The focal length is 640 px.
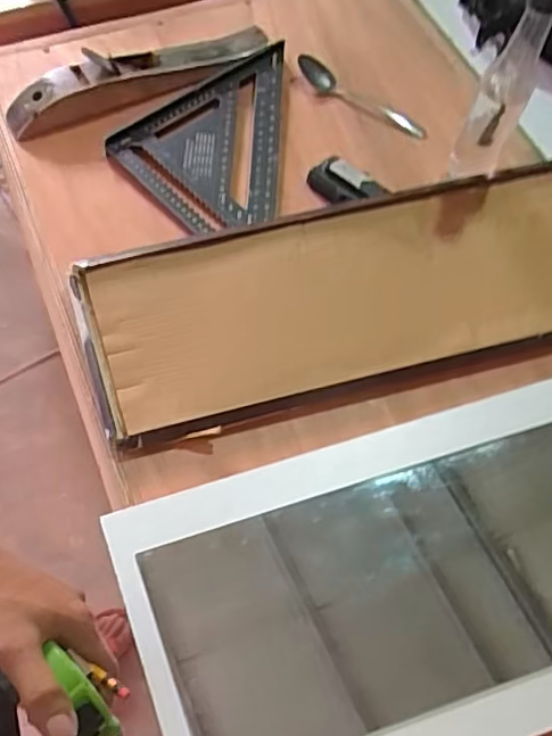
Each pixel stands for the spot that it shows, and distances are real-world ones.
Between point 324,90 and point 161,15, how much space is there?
10.90 inches

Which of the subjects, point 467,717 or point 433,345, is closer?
point 467,717

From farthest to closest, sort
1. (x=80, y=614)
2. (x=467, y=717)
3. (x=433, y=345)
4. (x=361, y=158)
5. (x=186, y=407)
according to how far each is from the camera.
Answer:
1. (x=361, y=158)
2. (x=433, y=345)
3. (x=186, y=407)
4. (x=467, y=717)
5. (x=80, y=614)

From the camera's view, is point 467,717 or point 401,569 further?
point 401,569

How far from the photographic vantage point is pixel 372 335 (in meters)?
0.71

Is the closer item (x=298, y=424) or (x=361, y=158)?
(x=298, y=424)

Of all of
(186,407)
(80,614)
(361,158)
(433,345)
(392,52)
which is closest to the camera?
(80,614)

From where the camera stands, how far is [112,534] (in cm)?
55.1

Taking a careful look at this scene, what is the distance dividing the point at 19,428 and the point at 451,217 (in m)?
1.10

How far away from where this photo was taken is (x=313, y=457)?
619mm

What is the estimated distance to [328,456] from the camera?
2.037ft

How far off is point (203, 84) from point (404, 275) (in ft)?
1.29

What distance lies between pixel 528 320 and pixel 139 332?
414mm

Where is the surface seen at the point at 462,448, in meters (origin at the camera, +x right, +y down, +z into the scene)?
(0.175, 0.082, 0.640)

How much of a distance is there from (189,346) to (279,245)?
165 mm

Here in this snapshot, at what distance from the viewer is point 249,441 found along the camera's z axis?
0.65 m

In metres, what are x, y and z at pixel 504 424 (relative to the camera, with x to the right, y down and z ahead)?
(0.218, 0.060, 0.658)

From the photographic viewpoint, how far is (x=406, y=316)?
2.382 feet

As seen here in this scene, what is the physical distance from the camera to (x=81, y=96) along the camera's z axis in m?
0.86

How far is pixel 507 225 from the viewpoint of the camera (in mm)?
822

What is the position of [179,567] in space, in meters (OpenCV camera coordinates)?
(-0.087, 0.180, 0.555)

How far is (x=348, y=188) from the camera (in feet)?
2.69

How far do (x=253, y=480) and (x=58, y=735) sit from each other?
12.26 inches
